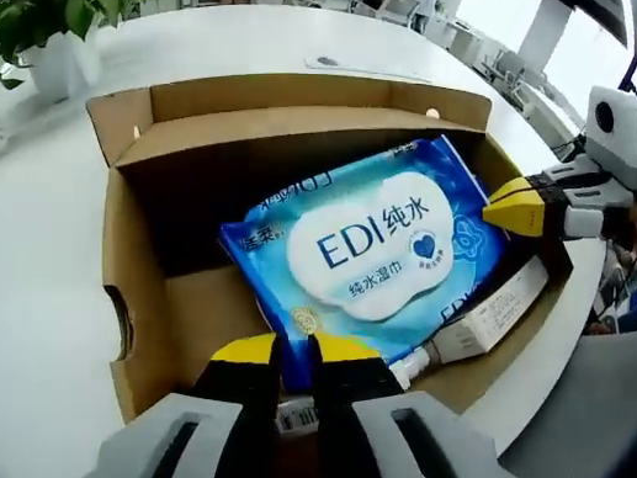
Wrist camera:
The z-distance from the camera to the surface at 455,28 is 289.2 cm.
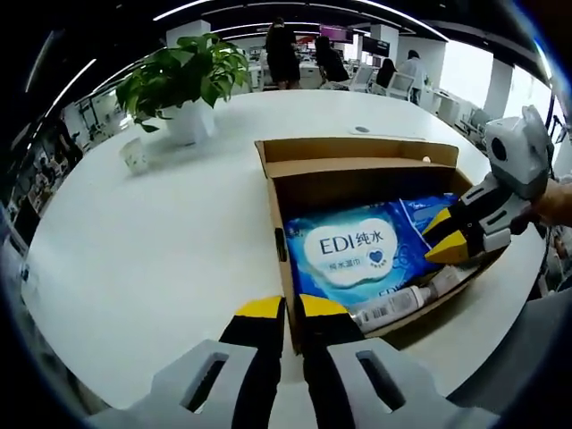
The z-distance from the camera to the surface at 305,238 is 20.7 cm.
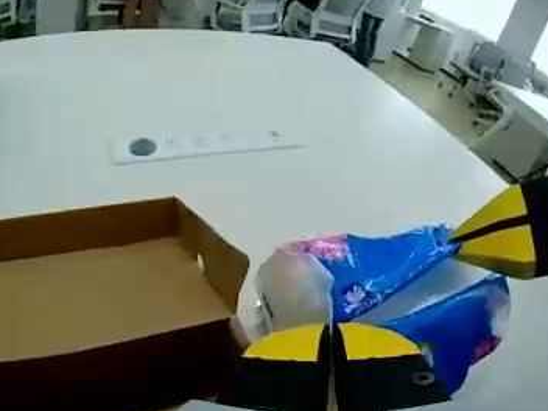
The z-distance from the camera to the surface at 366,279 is 13.7 cm.
